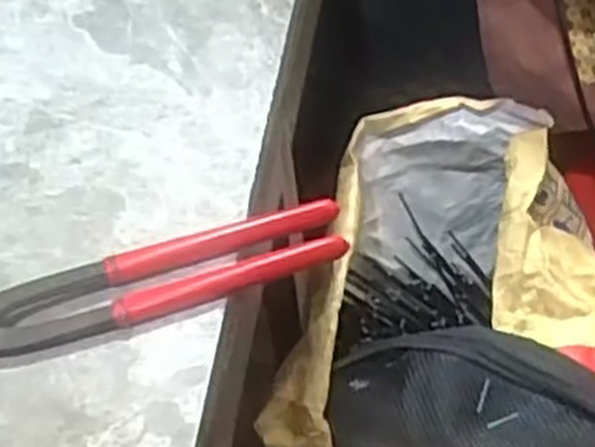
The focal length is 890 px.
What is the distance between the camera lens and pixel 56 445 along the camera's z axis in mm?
371

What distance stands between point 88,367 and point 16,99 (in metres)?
0.20

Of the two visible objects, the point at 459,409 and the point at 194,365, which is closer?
the point at 194,365

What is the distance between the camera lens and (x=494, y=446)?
22.74 inches

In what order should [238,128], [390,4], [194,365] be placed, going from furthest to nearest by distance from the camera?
[390,4] > [238,128] > [194,365]

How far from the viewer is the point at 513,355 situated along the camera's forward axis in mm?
615

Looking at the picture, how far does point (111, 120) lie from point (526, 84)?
458mm

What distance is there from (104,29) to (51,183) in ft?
0.43

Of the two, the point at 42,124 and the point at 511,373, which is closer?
the point at 42,124

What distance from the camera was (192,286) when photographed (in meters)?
0.41

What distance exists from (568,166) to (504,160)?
11.8cm

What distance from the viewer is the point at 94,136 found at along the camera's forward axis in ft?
1.64

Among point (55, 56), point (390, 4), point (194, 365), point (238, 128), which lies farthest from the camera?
point (390, 4)

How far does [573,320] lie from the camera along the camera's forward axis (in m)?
0.71

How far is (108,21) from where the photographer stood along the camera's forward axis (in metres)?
0.57

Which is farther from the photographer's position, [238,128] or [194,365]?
[238,128]

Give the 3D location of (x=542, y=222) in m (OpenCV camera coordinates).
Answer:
(0.215, -0.001, 0.775)

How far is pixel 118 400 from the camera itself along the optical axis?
38.2 cm

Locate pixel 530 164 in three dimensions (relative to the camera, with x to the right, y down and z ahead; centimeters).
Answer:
(19.3, -4.8, 73.6)

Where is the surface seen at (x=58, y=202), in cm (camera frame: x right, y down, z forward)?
(-12.2, -1.0, 46.7)

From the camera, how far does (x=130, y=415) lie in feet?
1.23

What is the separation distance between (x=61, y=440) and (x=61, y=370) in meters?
0.04

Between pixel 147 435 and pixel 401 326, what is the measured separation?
0.42 metres
